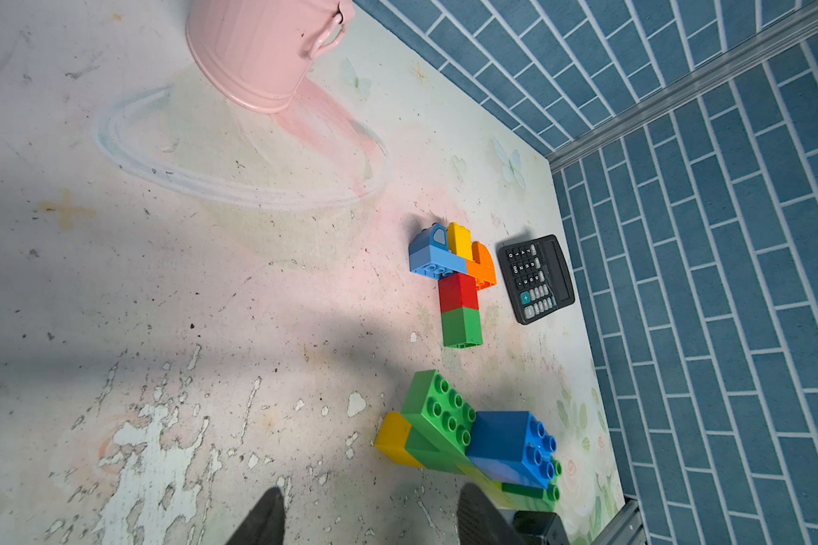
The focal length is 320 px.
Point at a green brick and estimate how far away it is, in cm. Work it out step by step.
Position in the image: (461, 323)
Endpoints: (442, 329), (480, 326)
Size in pixels = sqrt((480 - 442)^2 + (329 - 326)^2) = 38 px
Real size: about 4.3 cm
Depth = focal length * real size / size in pixels = 320 * 4.3 / 38 = 36.2 cm
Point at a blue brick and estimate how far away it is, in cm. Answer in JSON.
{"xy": [729, 241], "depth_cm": 57.4}
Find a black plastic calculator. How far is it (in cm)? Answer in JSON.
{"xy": [534, 266], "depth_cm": 52.5}
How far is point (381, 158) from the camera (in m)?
0.375
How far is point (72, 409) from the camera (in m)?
0.171
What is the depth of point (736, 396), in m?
0.556
